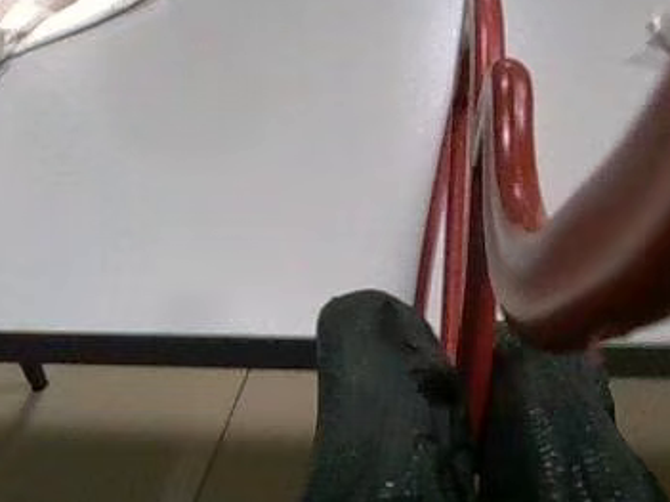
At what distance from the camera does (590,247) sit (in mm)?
72

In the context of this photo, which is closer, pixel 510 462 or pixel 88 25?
pixel 510 462

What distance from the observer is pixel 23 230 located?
0.342 metres

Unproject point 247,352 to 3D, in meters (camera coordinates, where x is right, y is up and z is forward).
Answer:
(-0.030, -0.035, 0.267)

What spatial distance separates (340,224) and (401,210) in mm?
25

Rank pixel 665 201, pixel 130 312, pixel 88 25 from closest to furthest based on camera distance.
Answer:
pixel 665 201, pixel 130 312, pixel 88 25

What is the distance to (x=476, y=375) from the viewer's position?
0.262 feet

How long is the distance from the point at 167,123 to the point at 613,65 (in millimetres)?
235

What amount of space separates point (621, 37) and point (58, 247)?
31.5cm

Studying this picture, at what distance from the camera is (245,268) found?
11.52 inches

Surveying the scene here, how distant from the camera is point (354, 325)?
0.280ft

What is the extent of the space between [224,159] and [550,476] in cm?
32.0

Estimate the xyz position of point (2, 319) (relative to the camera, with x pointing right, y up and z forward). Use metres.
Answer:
(-0.120, -0.025, 0.290)

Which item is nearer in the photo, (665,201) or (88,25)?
(665,201)

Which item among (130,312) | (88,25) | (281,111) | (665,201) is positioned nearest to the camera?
(665,201)

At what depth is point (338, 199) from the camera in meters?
0.324

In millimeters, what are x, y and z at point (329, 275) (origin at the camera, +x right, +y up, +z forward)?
(-2, -9, 281)

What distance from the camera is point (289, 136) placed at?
38.1 centimetres

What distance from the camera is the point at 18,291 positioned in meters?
0.303

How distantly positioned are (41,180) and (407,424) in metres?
0.345

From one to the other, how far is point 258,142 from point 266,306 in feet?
0.431

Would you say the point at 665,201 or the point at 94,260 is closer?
the point at 665,201

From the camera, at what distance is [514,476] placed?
0.067 m
